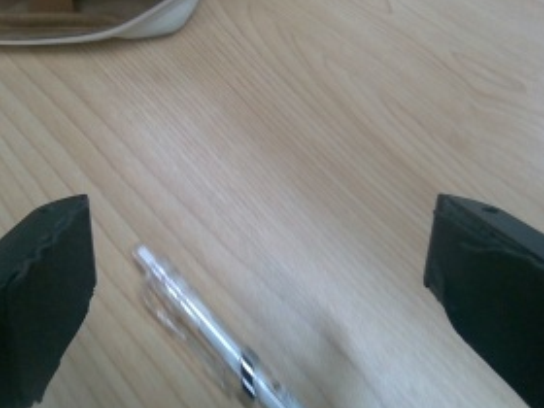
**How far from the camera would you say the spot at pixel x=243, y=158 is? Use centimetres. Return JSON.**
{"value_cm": 17.9}

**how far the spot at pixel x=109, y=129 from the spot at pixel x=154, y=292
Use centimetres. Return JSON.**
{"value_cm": 7.8}

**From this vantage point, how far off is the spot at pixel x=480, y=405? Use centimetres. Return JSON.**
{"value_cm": 14.5}

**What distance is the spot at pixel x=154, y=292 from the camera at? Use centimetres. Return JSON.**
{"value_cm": 15.1}

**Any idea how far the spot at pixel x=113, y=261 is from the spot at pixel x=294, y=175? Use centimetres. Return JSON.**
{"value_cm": 8.0}

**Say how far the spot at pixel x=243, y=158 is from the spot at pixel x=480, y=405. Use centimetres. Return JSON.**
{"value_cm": 12.0}

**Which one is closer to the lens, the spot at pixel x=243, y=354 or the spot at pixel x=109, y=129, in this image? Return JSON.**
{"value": "spot at pixel x=243, y=354"}

